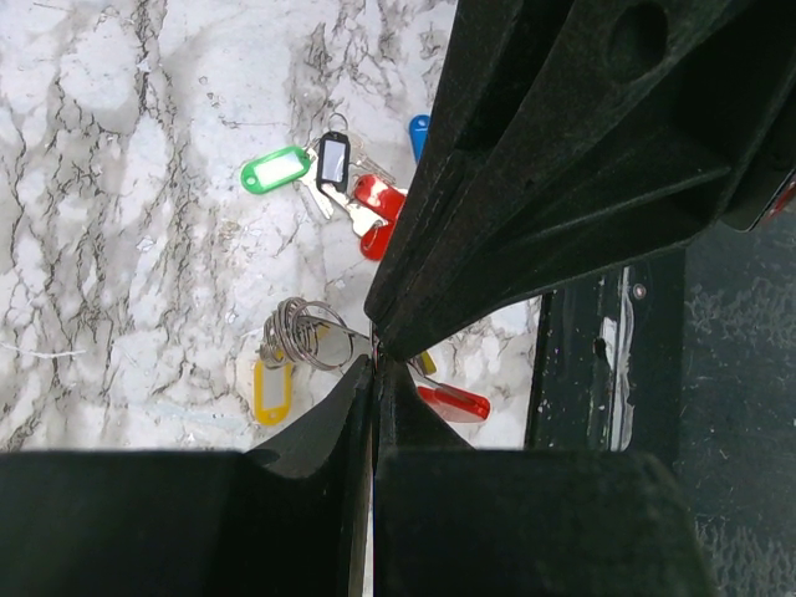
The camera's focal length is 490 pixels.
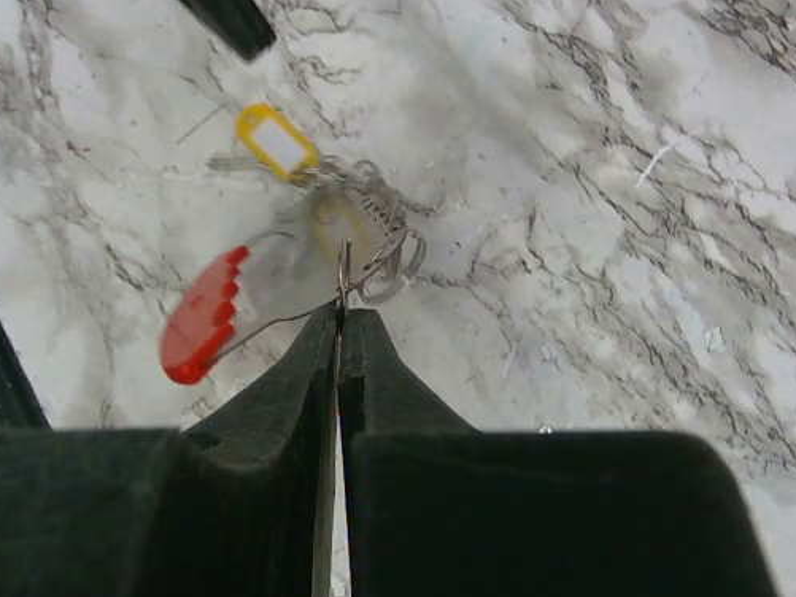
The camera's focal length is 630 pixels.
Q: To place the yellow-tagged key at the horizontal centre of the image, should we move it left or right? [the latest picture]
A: Right
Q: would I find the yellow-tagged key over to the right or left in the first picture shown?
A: Left
